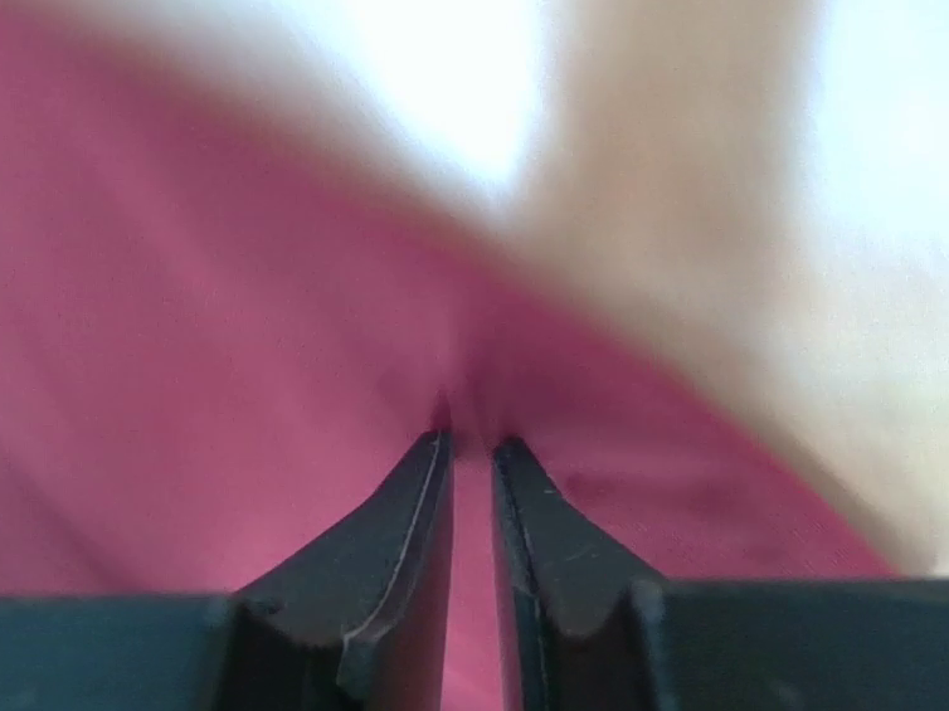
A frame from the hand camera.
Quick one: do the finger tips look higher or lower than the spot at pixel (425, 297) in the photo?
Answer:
lower
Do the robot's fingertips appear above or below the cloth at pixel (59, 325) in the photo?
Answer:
below
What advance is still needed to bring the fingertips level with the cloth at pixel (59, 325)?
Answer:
roughly 2.5cm
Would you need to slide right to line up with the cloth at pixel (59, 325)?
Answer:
no
